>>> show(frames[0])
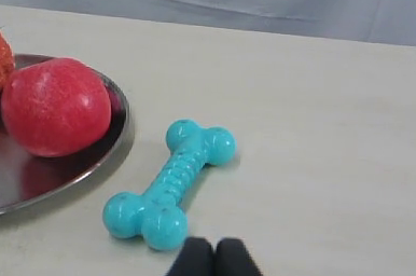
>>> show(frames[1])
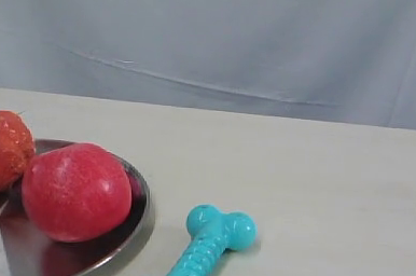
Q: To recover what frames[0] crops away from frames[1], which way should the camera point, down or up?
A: Up.
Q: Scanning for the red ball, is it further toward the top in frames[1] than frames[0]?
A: No.
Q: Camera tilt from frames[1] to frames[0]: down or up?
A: Down.
